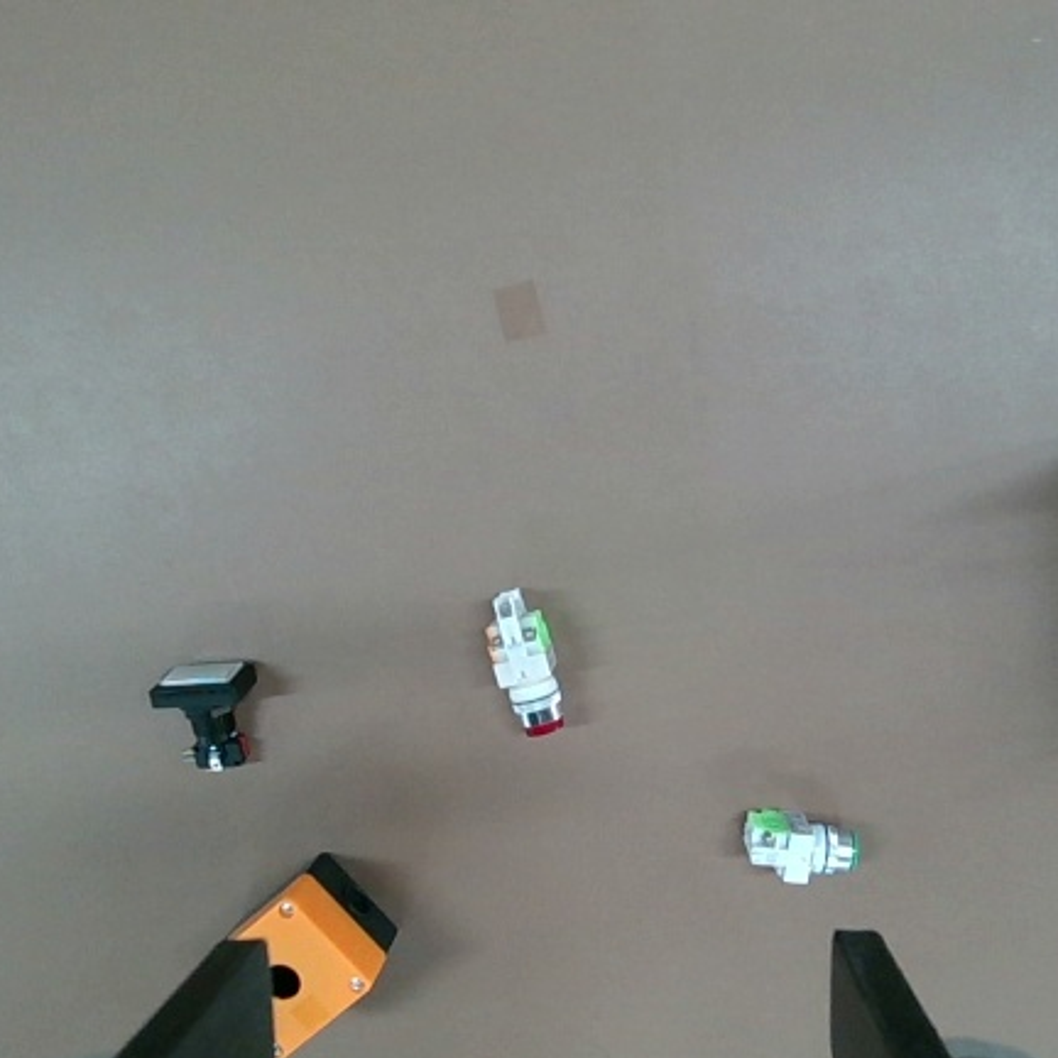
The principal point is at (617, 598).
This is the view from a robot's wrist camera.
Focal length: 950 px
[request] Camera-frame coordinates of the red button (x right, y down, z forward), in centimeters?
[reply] (-5.1, 3.8, 52.9)
